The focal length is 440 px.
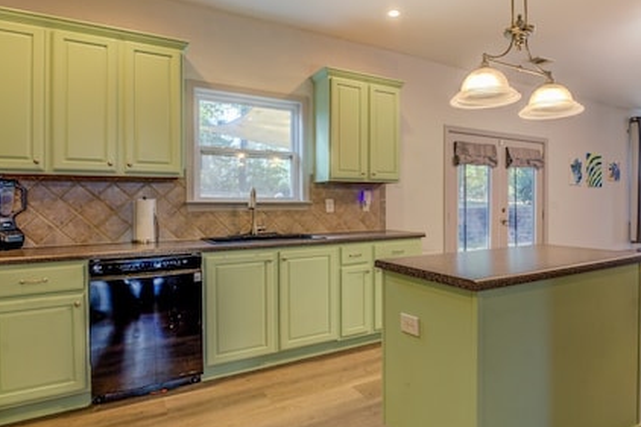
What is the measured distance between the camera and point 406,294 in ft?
6.27

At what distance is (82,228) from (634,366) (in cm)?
354

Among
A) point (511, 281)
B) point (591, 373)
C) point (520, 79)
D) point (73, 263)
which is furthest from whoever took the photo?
point (520, 79)

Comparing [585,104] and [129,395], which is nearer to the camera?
[129,395]

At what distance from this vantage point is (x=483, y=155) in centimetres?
500

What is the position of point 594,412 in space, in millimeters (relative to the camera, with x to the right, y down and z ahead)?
(1312, 953, 1925)

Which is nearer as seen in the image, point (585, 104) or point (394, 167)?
point (394, 167)

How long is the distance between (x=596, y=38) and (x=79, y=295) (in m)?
4.57

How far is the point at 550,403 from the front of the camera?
1.77 metres

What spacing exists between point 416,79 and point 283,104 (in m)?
1.55

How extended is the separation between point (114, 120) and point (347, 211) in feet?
6.63

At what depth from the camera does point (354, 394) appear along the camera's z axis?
109 inches

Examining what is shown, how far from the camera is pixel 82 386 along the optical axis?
2.74 meters

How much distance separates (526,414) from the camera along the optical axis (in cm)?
170

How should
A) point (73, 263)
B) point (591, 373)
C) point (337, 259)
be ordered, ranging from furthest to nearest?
point (337, 259) > point (73, 263) > point (591, 373)

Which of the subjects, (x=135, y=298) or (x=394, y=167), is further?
(x=394, y=167)

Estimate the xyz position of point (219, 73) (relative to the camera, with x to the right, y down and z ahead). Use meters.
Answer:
(-0.78, -1.11, 3.72)

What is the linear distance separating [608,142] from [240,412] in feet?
21.1

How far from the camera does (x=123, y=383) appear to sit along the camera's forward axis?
284 cm

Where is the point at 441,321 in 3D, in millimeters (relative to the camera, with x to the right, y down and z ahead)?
(492, 437, 1719)

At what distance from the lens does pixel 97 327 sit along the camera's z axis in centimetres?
275

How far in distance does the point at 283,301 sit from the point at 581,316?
81.1 inches

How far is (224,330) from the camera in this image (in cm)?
312
